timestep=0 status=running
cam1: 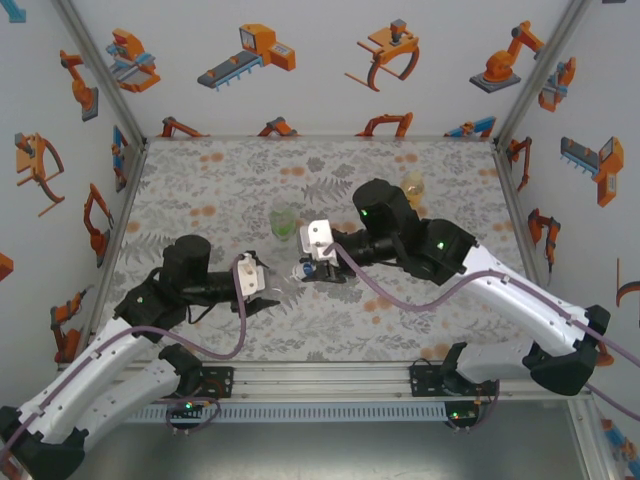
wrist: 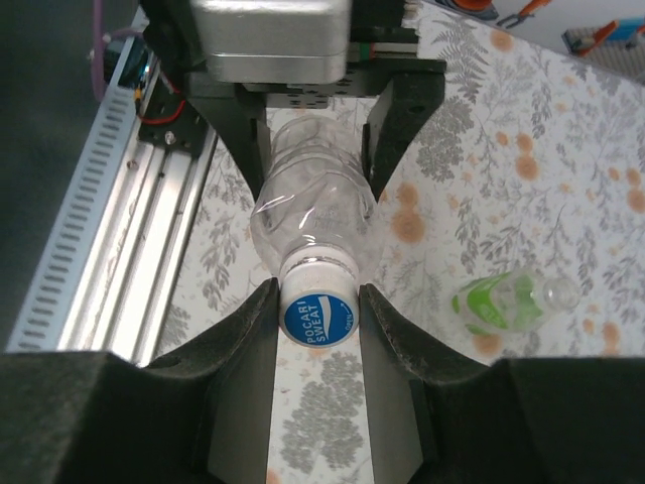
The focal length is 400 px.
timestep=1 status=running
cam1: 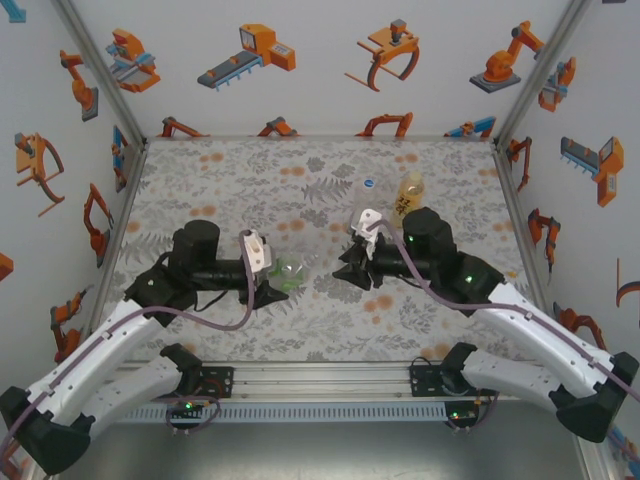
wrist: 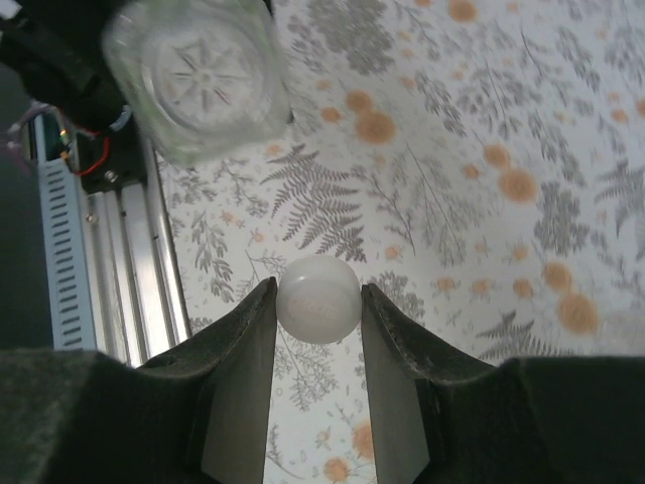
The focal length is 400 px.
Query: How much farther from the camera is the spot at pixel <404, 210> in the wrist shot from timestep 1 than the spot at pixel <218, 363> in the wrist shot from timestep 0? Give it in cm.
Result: 35.8 centimetres
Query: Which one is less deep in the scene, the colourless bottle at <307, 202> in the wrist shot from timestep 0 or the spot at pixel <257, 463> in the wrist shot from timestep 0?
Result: The spot at pixel <257, 463> in the wrist shot from timestep 0
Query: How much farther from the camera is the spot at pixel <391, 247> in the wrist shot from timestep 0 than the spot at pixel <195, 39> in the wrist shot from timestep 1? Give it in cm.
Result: 36.2 centimetres
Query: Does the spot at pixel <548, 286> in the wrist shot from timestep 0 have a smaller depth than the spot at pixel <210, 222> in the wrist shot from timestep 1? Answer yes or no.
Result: Yes
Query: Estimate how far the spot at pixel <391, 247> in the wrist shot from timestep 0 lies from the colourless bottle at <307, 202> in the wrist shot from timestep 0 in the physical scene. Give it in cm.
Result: Approximately 30.9 centimetres
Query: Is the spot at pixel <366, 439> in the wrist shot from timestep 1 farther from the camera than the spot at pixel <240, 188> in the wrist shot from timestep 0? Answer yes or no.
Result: No
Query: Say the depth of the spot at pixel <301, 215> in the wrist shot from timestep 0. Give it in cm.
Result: Approximately 19.6 centimetres
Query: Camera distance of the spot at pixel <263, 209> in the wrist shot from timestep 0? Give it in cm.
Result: Approximately 20.6 centimetres
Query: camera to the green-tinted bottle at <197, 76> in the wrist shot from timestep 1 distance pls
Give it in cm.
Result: Approximately 13.4 centimetres
